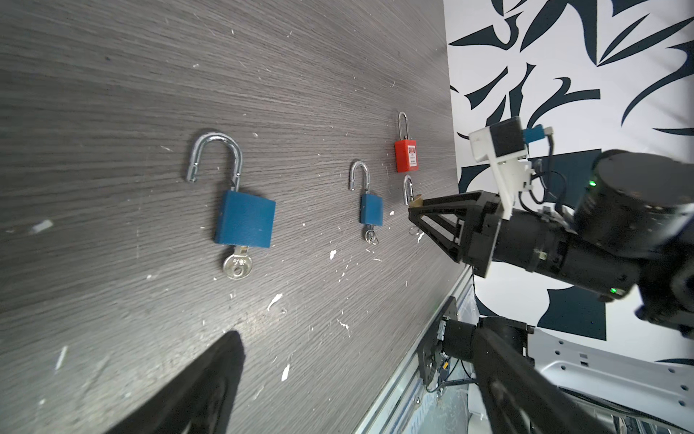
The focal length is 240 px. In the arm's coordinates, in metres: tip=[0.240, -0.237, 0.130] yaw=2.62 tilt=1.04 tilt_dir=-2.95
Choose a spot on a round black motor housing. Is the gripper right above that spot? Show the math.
Round black motor housing: at (634, 210)
Going straight down, the gripper lands at: (353, 348)
Error right in the image ≈ 0.170 m
Error up in the image ≈ 0.057 m
Image right, in the arm's axes = (cos(yaw), sin(yaw)) = (cos(2.62), sin(2.62)) = (-0.867, 0.498)
Image up, in the arm's axes = (-sin(yaw), cos(yaw)) = (-0.498, -0.867)
Move = error right × image right + error up × image up = 0.170 × (-0.867, 0.498) + 0.057 × (-0.498, -0.867) = (-0.176, 0.035) m
Target = tip + move = (0.240, -0.237) + (-0.176, 0.035) = (0.064, -0.202) m
Length of the move = √((-0.176)² + 0.035²) = 0.179 m
Lined up (within 0.02 m)? 0.179 ≥ 0.02, so no
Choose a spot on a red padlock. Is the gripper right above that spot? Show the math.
Red padlock: at (406, 145)
Going straight down, the gripper lands at: (353, 348)
Error right in the image ≈ 0.252 m
Error up in the image ≈ 0.176 m
Image right, in the arm's axes = (cos(yaw), sin(yaw)) = (cos(2.62), sin(2.62)) = (-0.867, 0.498)
Image up, in the arm's axes = (-sin(yaw), cos(yaw)) = (-0.498, -0.867)
Move = error right × image right + error up × image up = 0.252 × (-0.867, 0.498) + 0.176 × (-0.498, -0.867) = (-0.306, -0.027) m
Target = tip + move = (0.240, -0.237) + (-0.306, -0.027) = (-0.066, -0.264) m
Length of the move = √((-0.306)² + (-0.027)²) = 0.307 m
Lined up (within 0.02 m)? 0.307 ≥ 0.02, so no
